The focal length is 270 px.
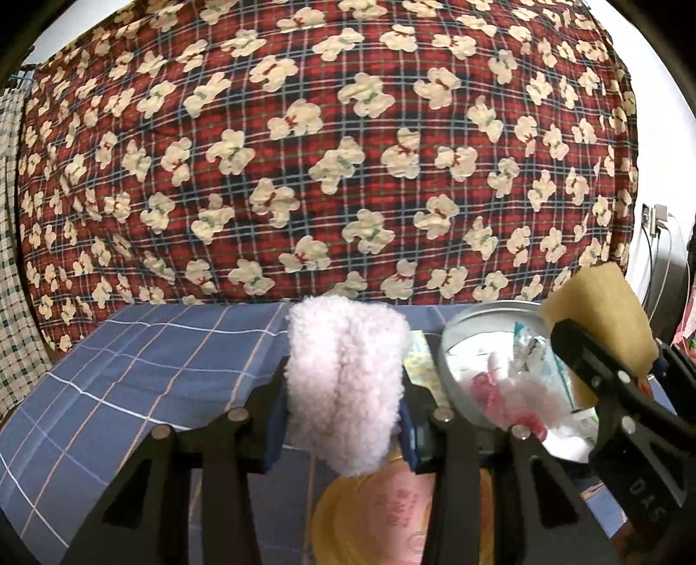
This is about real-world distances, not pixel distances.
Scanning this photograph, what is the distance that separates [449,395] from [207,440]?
0.173 meters

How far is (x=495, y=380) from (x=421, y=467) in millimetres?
190

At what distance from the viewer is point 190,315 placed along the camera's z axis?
41.1 cm

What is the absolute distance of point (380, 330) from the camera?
4.25 inches

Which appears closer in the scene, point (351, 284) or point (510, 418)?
point (510, 418)

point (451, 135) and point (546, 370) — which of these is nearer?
point (546, 370)

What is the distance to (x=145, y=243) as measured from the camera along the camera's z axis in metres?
0.377

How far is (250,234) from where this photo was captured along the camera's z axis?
379 millimetres

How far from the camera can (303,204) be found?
1.198 ft

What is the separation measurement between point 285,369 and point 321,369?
1.6 cm

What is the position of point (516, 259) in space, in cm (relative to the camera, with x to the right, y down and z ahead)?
(33.4, -7.2, 42.3)

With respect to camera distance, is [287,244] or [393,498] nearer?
[393,498]

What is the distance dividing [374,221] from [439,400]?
27.9 centimetres

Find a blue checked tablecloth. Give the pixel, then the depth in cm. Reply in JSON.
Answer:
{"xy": [144, 370], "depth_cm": 27.2}

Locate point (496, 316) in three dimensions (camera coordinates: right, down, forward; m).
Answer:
(0.203, 0.024, 0.303)

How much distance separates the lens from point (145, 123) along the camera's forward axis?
0.920 ft

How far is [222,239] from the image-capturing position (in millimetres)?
380

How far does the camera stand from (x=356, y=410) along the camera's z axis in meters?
0.085
